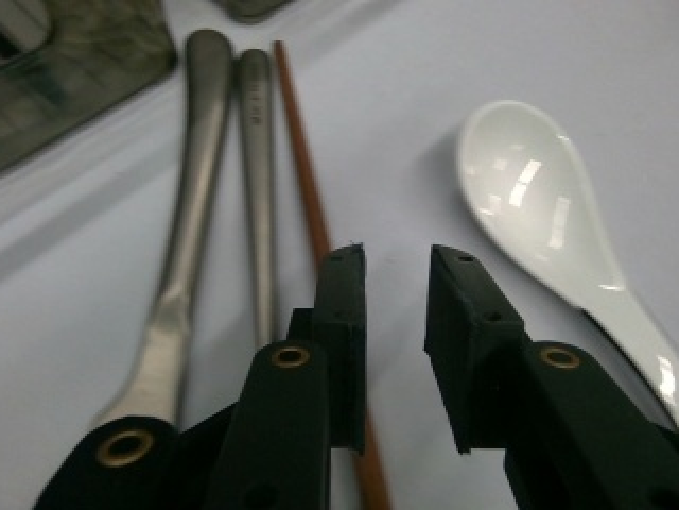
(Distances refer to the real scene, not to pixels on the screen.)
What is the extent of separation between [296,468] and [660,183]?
17.4 centimetres

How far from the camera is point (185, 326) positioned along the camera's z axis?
0.430ft

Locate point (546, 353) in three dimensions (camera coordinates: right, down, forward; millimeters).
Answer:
(32, 15, 70)

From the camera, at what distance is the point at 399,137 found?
0.166 metres

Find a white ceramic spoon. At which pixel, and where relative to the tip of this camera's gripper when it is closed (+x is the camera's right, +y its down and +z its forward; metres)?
(546, 202), offset (0.052, -0.024, 0.032)

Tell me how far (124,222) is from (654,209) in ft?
0.591

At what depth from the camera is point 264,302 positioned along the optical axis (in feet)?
0.448

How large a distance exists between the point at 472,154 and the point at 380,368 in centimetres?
7.0

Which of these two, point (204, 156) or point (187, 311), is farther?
point (204, 156)

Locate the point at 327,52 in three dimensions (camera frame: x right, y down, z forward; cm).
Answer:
(-0.4, -7.9, 18.0)

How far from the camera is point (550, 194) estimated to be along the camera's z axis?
147 millimetres

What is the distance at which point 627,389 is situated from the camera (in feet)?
0.432

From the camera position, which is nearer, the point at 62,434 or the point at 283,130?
the point at 62,434

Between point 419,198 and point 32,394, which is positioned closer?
point 32,394

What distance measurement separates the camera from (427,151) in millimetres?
164

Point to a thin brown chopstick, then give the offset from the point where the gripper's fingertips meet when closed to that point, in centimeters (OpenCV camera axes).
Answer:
(304, 160), offset (-2.6, -4.0, 4.5)

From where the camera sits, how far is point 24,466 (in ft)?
0.386

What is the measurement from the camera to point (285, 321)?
136mm

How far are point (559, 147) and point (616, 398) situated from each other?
4.42 inches
